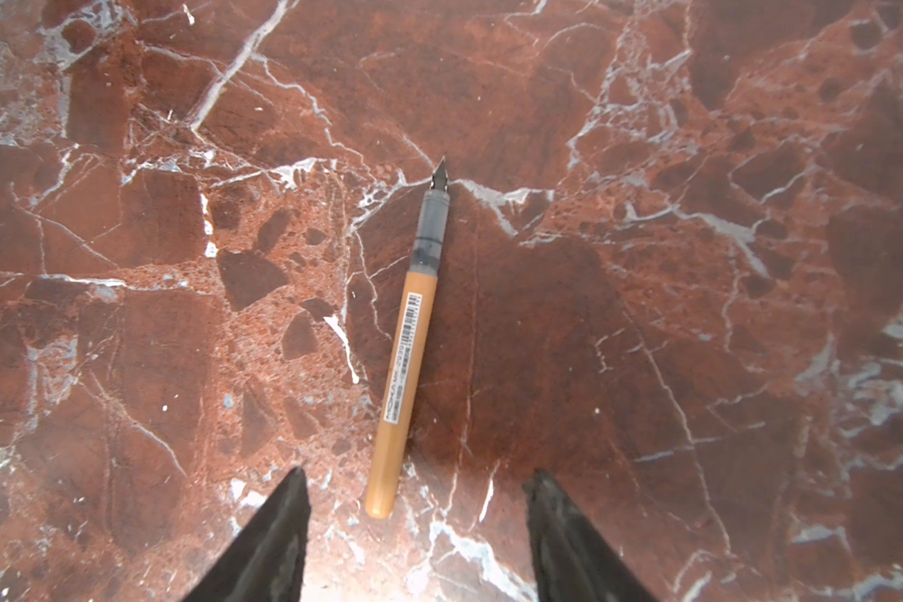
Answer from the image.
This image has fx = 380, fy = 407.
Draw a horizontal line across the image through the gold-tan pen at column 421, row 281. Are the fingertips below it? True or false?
True.
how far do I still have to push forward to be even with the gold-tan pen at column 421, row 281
About 5.9 cm.
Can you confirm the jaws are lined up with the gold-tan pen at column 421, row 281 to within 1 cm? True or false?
False.
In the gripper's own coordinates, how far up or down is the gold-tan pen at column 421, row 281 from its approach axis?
2.3 cm up.
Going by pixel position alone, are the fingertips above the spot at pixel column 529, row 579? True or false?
True.
